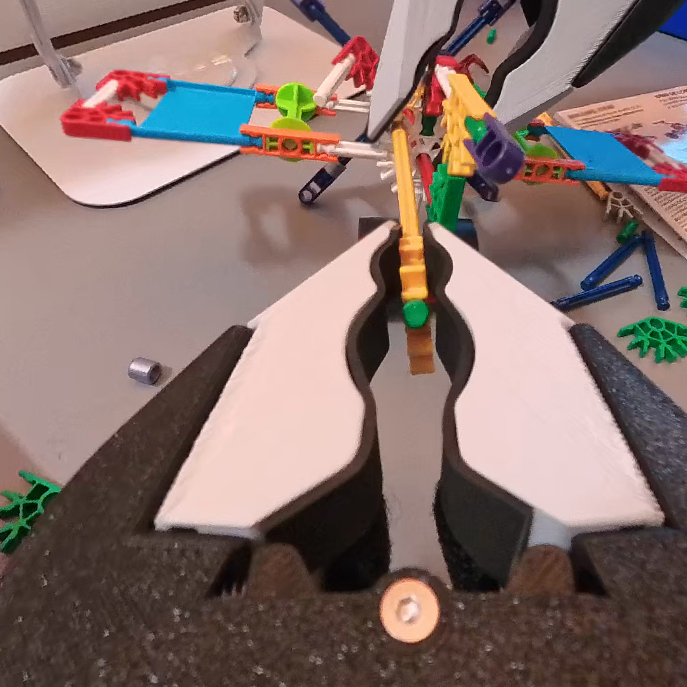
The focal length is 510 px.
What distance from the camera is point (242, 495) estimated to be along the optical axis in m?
0.07

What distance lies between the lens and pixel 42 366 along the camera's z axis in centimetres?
24.9

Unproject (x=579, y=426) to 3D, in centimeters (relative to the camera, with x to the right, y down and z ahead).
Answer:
(3.5, 1.2, 7.3)

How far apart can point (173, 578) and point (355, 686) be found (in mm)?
25

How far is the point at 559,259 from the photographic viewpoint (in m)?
0.26

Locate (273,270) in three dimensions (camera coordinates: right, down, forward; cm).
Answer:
(-3.3, -4.0, 27.2)

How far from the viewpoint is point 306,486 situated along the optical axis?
0.234 ft

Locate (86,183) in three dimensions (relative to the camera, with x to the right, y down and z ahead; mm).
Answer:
(-142, -94, 308)

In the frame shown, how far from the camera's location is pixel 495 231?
0.28 meters

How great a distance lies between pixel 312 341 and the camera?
3.70 inches

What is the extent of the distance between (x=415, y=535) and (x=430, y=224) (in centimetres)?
12.4

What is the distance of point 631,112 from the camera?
31.1 cm

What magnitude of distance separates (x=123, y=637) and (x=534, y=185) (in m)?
0.30

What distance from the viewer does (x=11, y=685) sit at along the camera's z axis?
0.195 feet

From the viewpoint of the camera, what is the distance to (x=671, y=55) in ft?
1.24

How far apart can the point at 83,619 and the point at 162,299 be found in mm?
217

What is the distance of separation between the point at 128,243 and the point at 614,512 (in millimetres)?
277
